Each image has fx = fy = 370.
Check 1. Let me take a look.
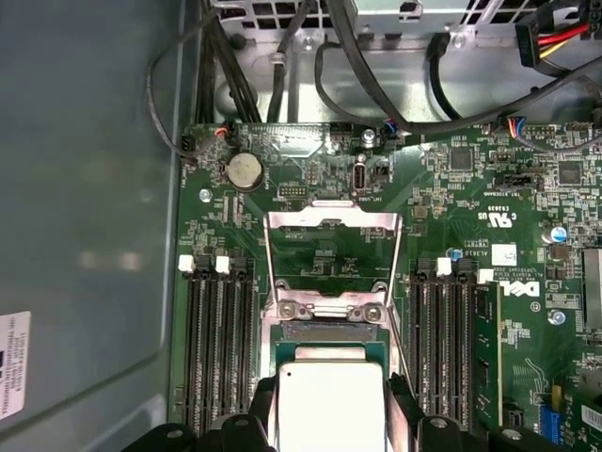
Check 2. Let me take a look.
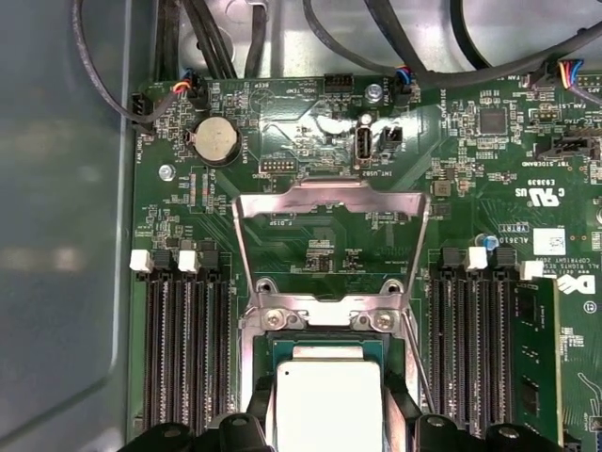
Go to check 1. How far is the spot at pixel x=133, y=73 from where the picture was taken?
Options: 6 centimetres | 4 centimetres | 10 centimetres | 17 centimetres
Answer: 17 centimetres
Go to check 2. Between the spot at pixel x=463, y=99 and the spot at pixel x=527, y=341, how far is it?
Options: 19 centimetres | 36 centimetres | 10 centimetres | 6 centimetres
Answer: 10 centimetres
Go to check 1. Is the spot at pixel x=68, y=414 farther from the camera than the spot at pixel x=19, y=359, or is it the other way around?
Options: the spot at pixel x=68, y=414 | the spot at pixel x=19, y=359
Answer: the spot at pixel x=68, y=414
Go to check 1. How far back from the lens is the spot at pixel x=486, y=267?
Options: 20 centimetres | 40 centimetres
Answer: 20 centimetres
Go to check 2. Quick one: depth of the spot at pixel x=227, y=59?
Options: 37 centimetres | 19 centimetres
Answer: 19 centimetres
